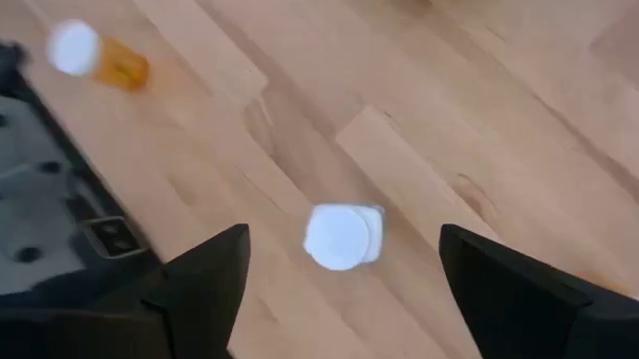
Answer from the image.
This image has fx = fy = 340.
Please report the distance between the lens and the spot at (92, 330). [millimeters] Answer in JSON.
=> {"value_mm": 41}
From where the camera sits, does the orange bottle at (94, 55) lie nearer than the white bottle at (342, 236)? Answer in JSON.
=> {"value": false}
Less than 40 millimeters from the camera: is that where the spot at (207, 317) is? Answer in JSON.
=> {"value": false}
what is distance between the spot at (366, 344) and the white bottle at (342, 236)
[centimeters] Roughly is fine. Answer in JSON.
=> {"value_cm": 13}
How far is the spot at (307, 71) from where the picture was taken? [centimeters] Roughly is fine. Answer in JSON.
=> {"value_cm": 30}
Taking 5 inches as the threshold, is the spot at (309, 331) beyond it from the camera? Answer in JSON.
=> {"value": true}
